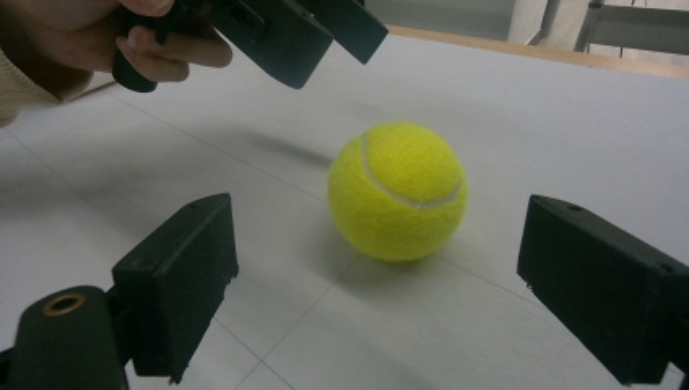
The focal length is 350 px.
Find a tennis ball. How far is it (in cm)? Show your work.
Position in the image: (398, 190)
Edges: (347, 240), (444, 143)
Apparent span = sqrt((444 - 347)^2 + (240 - 143)^2) = 137 px
Physical span ≈ 6.0 cm
Depth = focal length * physical span / apparent span = 350 * 6.0 / 137 = 15.3 cm
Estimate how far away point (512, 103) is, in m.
0.300
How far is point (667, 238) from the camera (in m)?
0.181
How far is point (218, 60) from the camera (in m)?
0.210
